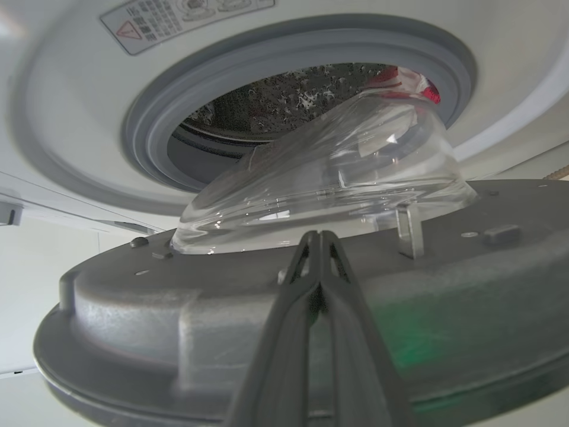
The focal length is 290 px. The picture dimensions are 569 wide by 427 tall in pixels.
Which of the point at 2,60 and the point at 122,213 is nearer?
the point at 2,60

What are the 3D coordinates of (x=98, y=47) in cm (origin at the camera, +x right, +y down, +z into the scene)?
(-8.1, -7.3, 13.7)

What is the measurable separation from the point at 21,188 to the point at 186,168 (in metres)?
0.131

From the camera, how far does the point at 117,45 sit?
13.9 centimetres

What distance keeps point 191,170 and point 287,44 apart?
200mm

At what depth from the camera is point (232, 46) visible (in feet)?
0.505

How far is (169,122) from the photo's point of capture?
0.202 meters

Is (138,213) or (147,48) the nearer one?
(147,48)

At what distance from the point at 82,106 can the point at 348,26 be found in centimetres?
15.1

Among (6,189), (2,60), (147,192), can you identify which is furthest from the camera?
(147,192)

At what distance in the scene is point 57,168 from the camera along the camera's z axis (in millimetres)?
239

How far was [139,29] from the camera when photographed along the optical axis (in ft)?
0.437

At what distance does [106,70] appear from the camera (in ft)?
0.501

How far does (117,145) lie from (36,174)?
6.8 centimetres

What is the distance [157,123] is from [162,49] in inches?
2.48

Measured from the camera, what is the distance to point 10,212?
0.963ft

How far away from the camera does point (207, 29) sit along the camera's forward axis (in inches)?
5.50

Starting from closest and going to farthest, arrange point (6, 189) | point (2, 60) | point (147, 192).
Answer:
1. point (2, 60)
2. point (6, 189)
3. point (147, 192)

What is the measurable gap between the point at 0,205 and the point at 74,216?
84 millimetres

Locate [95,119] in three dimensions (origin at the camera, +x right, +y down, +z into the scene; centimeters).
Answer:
(-11.5, -5.7, 19.0)

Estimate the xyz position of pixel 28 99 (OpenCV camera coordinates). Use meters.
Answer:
(-0.130, -0.058, 0.159)

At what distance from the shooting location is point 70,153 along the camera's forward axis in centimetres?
22.4

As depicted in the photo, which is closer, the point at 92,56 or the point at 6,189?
the point at 92,56
